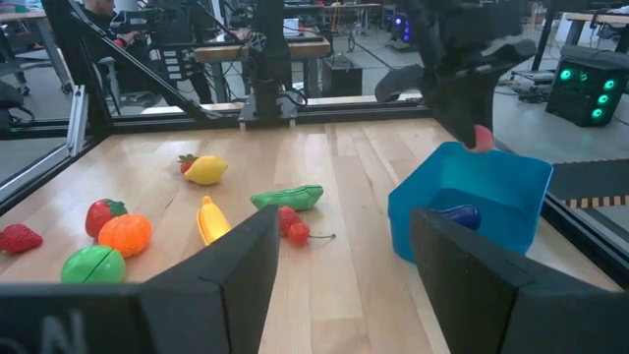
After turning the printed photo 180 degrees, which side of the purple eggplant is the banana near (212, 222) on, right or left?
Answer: Right
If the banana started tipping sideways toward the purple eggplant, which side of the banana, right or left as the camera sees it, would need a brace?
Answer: Right
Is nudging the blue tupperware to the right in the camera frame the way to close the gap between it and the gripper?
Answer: No
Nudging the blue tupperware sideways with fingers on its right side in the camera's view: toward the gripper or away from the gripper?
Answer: Toward the gripper
